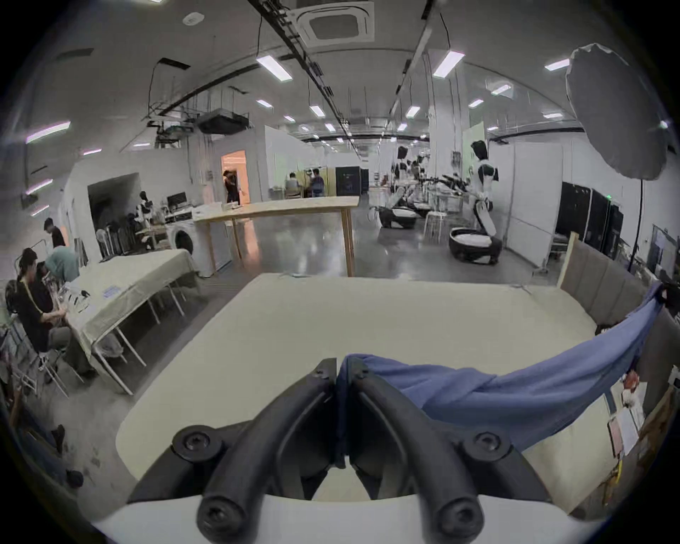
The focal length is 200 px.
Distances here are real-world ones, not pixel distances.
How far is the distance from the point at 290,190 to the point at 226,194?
2648 millimetres

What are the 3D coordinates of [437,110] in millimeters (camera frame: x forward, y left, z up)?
(3955, -2680, 4497)

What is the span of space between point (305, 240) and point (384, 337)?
298.5 centimetres

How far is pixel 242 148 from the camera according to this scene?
5652 millimetres

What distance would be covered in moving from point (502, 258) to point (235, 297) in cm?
325.6

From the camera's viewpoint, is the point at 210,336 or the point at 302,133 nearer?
the point at 210,336

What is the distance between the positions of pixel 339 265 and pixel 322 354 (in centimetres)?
181.5

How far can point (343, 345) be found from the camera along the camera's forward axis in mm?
652

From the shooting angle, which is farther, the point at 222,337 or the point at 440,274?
the point at 440,274

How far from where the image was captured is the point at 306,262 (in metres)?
2.53

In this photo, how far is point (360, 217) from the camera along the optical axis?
16.060 feet

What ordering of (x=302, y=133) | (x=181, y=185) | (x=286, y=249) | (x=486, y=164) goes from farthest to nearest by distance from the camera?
1. (x=302, y=133)
2. (x=181, y=185)
3. (x=286, y=249)
4. (x=486, y=164)

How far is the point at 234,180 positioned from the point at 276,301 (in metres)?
7.34

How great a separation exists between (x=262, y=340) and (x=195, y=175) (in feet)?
25.42

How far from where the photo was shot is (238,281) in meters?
2.06

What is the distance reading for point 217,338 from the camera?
67.9cm

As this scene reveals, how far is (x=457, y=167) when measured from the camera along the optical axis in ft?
14.72

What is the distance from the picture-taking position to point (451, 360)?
547mm

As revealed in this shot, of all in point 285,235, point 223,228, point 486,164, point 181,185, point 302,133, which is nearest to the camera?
point 486,164

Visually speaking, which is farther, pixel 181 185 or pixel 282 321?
pixel 181 185

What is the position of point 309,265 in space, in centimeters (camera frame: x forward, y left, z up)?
(243.2, 37.3, 8.7)

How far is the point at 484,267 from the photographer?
6.997ft

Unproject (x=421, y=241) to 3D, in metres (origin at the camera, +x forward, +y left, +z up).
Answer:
(3.057, -1.315, 0.504)
